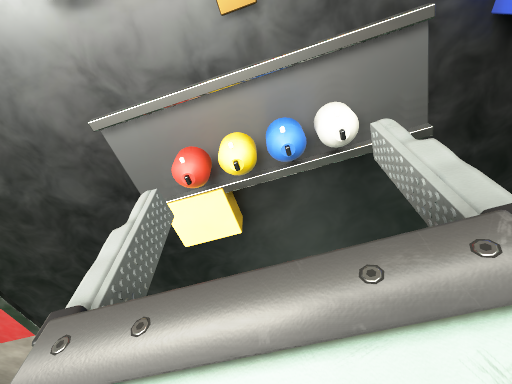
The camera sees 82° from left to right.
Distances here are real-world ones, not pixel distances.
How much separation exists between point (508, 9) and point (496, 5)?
1.9cm

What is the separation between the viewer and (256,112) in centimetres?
34.2

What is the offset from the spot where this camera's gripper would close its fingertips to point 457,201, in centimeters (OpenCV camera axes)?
(5.3, 1.2, -7.0)

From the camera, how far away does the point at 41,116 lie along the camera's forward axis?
36.5cm

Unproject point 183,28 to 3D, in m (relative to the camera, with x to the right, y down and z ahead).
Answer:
(-0.078, -0.176, 0.316)

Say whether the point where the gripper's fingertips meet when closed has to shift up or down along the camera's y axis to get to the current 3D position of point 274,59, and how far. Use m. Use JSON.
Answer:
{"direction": "up", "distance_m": 0.126}

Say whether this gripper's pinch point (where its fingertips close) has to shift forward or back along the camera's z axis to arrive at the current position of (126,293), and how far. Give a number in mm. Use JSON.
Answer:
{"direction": "back", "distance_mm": 43}

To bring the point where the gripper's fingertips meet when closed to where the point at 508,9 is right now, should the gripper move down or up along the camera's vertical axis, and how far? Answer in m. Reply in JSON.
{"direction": "up", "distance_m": 0.172}

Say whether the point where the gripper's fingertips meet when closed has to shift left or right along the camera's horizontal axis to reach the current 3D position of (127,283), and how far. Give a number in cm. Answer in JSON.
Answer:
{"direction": "left", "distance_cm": 5.3}

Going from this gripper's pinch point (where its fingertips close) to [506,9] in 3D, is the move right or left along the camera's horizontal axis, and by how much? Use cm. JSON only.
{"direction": "right", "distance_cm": 24.7}

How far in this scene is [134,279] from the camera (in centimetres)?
11.6

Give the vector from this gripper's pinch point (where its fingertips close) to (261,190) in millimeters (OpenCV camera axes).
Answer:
(4, 7, 279)

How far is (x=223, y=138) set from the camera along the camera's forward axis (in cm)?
35.9

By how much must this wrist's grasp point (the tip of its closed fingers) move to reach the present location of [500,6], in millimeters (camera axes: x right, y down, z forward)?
(247, -180, 148)

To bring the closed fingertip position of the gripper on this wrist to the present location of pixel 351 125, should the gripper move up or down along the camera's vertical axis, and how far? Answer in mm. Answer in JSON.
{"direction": "up", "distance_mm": 62}

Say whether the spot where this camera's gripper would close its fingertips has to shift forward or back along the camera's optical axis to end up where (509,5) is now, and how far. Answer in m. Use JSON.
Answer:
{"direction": "forward", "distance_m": 0.137}

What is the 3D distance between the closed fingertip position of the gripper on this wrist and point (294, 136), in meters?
0.182

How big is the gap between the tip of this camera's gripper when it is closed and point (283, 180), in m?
0.272
